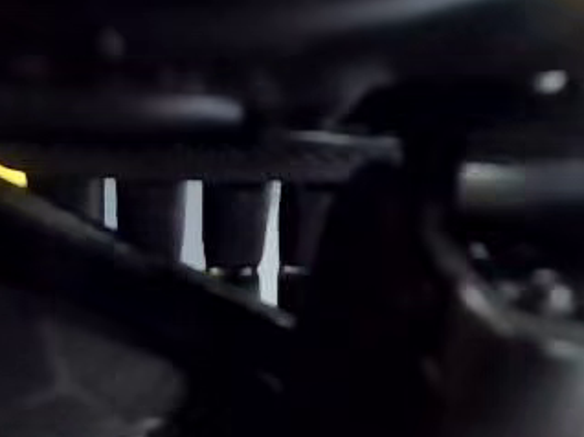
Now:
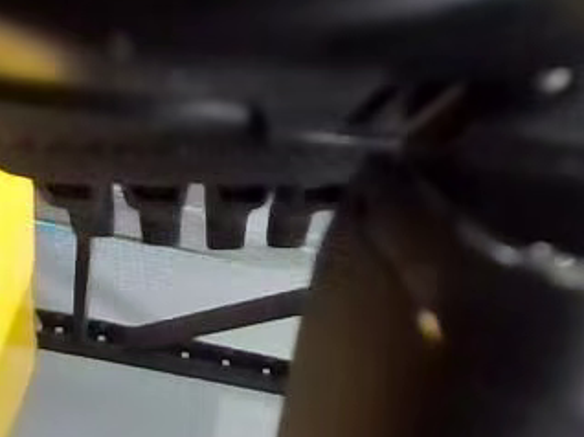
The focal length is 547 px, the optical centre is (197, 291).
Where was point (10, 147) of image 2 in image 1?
on the gripper
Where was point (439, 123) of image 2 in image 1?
on the gripper
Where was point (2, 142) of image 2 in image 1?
on the gripper
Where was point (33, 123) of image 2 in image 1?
on the gripper
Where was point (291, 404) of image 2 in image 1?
on the gripper
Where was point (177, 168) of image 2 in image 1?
on the gripper
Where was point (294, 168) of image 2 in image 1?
on the gripper
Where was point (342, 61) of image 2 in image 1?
on the gripper
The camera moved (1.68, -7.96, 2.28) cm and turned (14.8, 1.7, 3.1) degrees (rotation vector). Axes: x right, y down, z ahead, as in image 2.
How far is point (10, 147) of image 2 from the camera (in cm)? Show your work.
Match in image 1: it moves with the camera, so can't triangulate
Estimated depth ~ 6.1 cm
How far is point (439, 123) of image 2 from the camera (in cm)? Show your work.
Match in image 1: it moves with the camera, so can't triangulate
Estimated depth ~ 5.3 cm
